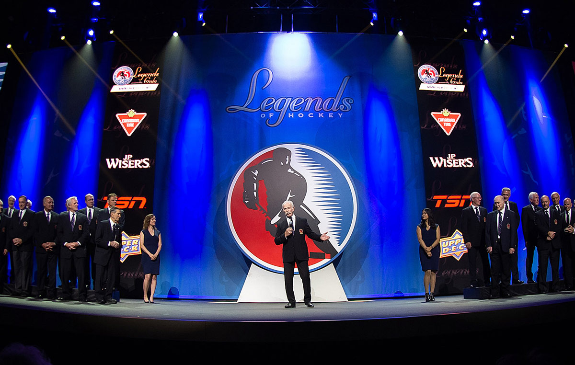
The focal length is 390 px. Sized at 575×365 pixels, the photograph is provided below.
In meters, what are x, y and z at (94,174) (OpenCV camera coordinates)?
(-3.78, -0.15, 7.55)

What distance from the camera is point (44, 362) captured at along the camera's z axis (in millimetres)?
1424

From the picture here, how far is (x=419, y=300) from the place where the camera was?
6.25 m

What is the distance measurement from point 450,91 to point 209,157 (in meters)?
5.03

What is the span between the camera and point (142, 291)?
23.0ft

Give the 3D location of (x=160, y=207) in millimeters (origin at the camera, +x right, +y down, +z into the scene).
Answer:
(-2385, 464, 7266)

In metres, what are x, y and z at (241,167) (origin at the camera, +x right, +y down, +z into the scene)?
(-0.88, -0.28, 7.31)

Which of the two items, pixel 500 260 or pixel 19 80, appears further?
pixel 19 80

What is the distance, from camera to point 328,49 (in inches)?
305

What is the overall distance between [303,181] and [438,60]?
3.82 meters

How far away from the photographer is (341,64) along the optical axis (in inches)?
303

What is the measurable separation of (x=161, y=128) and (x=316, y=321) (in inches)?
214

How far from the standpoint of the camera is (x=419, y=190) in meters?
7.35

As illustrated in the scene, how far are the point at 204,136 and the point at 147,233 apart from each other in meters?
2.24

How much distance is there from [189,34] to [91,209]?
3.99m

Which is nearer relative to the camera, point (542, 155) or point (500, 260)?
point (500, 260)

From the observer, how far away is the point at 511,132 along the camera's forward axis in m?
7.93

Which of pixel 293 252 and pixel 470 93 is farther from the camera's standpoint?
pixel 470 93

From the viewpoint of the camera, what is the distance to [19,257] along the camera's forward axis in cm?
652

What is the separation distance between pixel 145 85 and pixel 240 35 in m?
2.17

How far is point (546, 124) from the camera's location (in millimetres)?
8273
